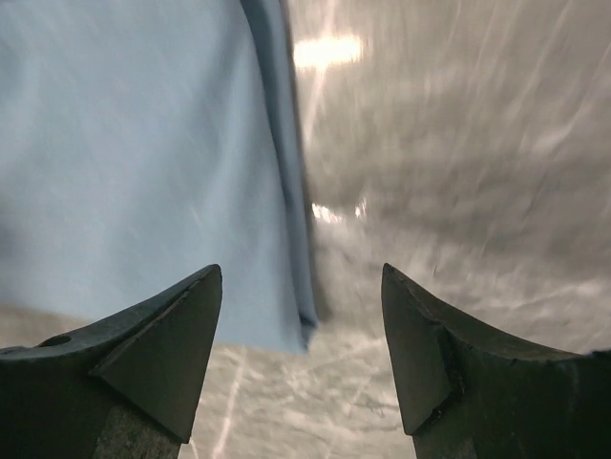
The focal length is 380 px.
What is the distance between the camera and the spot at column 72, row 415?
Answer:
~0.060 metres.
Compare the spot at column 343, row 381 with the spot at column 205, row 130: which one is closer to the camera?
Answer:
The spot at column 205, row 130.
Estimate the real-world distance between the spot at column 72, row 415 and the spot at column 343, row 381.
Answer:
~0.182 metres.
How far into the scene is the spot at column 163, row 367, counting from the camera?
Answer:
~0.093 metres.
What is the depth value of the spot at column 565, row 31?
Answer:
~0.127 metres.
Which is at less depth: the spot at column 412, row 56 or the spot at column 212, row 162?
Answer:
The spot at column 412, row 56.
